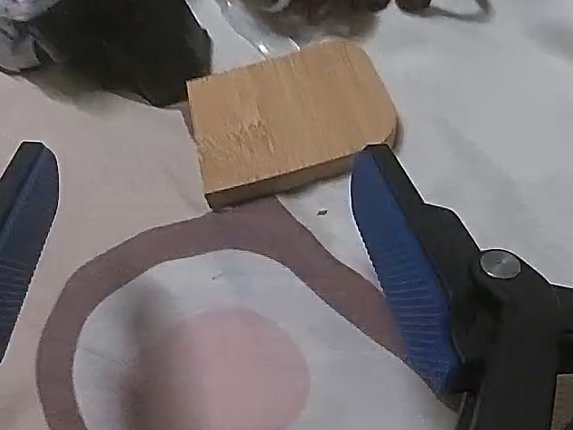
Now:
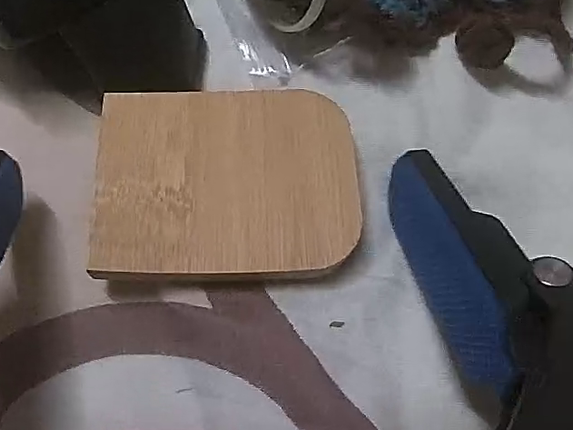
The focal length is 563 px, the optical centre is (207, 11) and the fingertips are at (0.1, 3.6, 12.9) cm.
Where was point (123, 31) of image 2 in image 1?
[150, 35]
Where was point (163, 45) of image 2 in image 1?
[180, 42]
